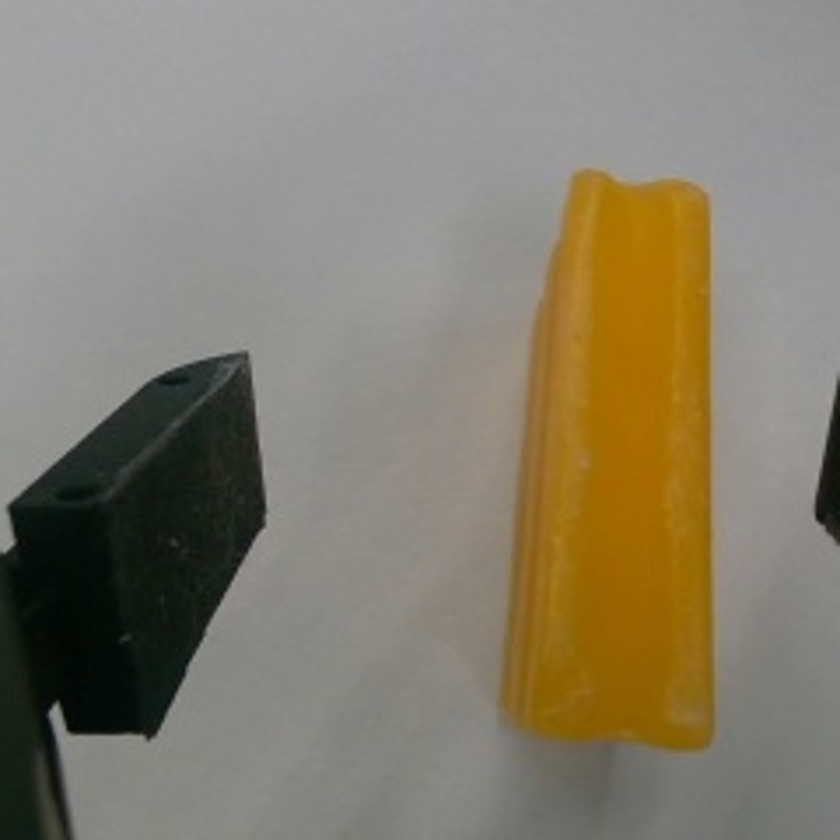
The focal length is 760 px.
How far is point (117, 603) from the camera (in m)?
0.071
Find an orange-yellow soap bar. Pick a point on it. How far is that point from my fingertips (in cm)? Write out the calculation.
Where the fingertips would meet: at (558, 470), depth ≈ 11.4 cm
Orange-yellow soap bar: at (610, 656), depth ≈ 12.5 cm
Forward = object depth - fingertip depth = 12.5 - 11.4 = 1.1 cm
Right of the fingertips ≈ 1.0 cm
Down from the fingertips ≈ 3.1 cm
Distance = sqrt(forward^2 + right^2 + down^2) = sqrt(1.1^2 + 1.0^2 + 3.1^2) = 3.4 cm
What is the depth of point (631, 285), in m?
0.148
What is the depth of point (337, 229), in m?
0.224
